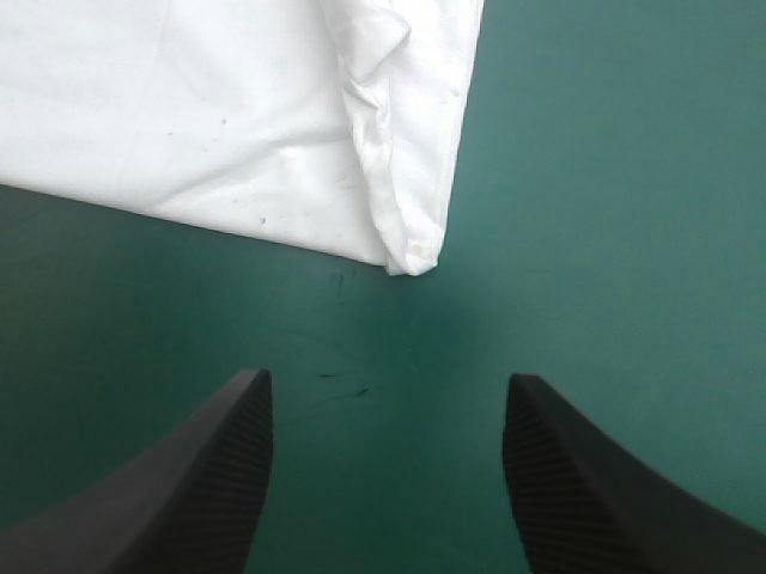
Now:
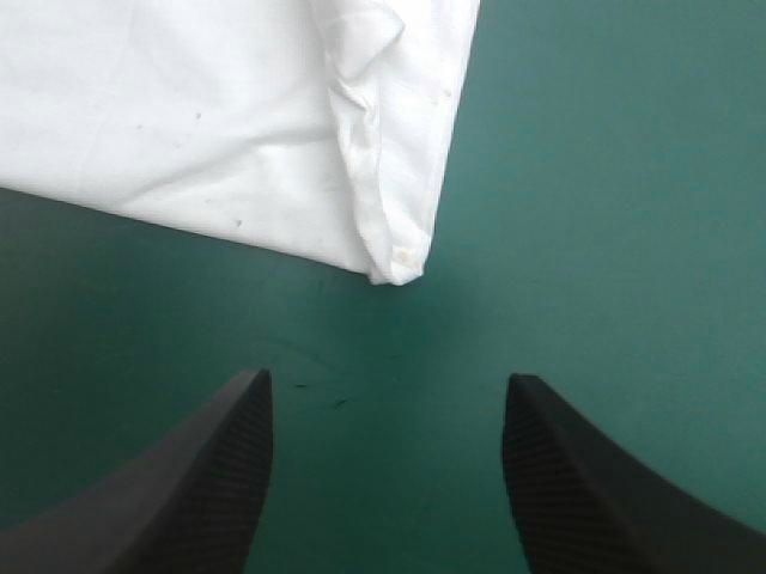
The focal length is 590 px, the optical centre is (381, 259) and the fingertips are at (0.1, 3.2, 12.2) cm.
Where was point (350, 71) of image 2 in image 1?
[361, 72]
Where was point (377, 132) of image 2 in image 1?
[389, 129]
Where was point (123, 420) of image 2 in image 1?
[158, 411]
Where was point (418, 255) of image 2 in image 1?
[432, 247]
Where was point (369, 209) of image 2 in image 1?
[383, 202]
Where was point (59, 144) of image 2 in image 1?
[97, 152]
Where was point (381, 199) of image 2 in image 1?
[394, 193]
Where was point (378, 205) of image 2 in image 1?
[392, 198]
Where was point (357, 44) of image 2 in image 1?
[367, 47]
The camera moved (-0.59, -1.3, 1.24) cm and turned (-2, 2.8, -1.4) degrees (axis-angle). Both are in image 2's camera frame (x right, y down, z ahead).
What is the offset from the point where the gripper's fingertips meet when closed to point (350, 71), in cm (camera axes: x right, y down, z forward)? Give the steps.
In image 1: (361, 72)
Lens distortion: small
Without the rotation = (361, 72) rotated by (2, -2.8, 1.4) degrees = (337, 48)
Shift in y = 48 − 71 = -23 px
Pixels from centre = 48 − 259 = -211 px
Depth = (focal length × move down − pixels from centre × move ahead) / shift = (590 × (-1.3) − (-211) × 1.24) / (-23) = (-767 − (-261.64)) / (-23) = -505.36 / (-23) = 22.0 cm
Right of the camera = (x − centre x) × depth / focal length = (350 − 381) × 22.0 / 590 = -1.2 cm
Down from the camera = (y − centre y) × depth / focal length = (71 − 259) × 22.0 / 590 = -7.0 cm
From the fingertips = (right, down, depth) − fingertips = (-1.2, -7.0, 22.0) − (0.1, 3.2, 12.2) = (-1.3, -10.2, 9.8) cm
Between the fingers? no
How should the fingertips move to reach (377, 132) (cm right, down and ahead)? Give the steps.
In image 1: (389, 129)
Lens distortion: small
Without the rotation = (389, 129) rotated by (2, -2.8, 1.4) degrees = (364, 107)
Shift in y = 107 − 132 = -25 px
Pixels from centre = 107 − 259 = -152 px
Depth = (focal length × move down − pixels from centre × move ahead) / shift = (590 × (-1.3) − (-152) × 1.24) / (-25) = (-767 − (-188.48)) / (-25) = -578.52 / (-25) = 23.1 cm
Right of the camera = (x − centre x) × depth / focal length = (377 − 381) × 23.1 / 590 = -0.2 cm
Down from the camera = (y − centre y) × depth / focal length = (132 − 259) × 23.1 / 590 = -5.0 cm
From the fingertips = (right, down, depth) − fingertips = (-0.2, -5.0, 23.1) − (0.1, 3.2, 12.2) = (-0.3, -8.2, 10.9) cm
Between the fingers? no
